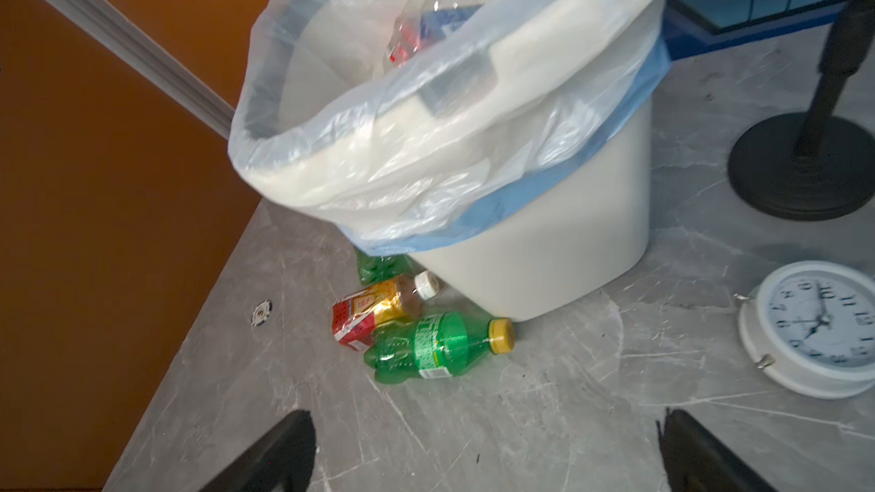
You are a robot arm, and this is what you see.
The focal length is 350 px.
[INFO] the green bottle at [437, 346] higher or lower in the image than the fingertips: higher
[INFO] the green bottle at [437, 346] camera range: 0.344 meters
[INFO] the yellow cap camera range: 0.344 meters
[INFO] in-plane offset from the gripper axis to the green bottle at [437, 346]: 0.045 meters left / 0.165 meters down
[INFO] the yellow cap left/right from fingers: 0.016 meters right
